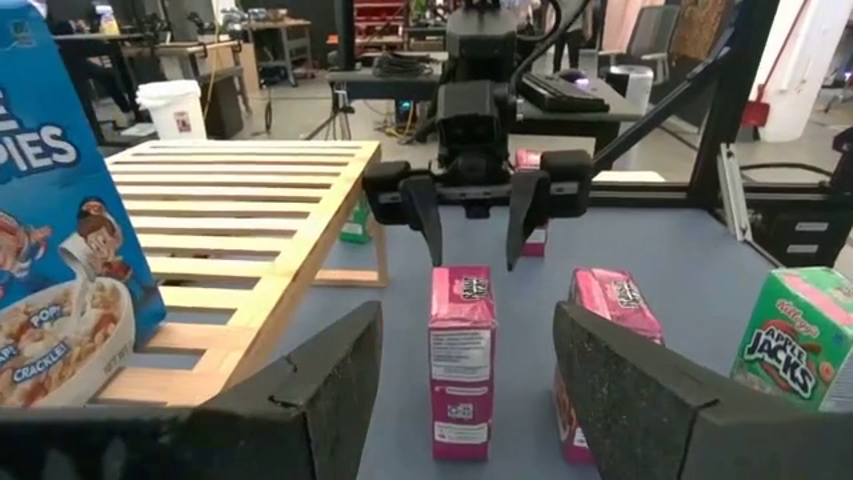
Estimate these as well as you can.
[request] Test item: indicate whether the blue cereal box near x=81, y=302 is located left or right of the gripper.
[reply] Left
[request] How far to the side of the end effector does the green cereal box near x=792, y=364 lie? Measure in cm.
[reply] 23.3 cm right
[request] in my own camera frame should I move up or down so I'm pointing straight at the pink Raisin Bran box near x=463, y=324
[reply] Down
[request] In the wrist camera's image, what's the vertical gap between the green cereal box near x=792, y=364 and the gripper's pointing direction? Measure in cm.
[reply] 11.8 cm down
[request] Would the gripper still be short of the pink Raisin Bran box near x=463, y=324 after advancing 5.4 cm in the direction it points?
[reply] Yes
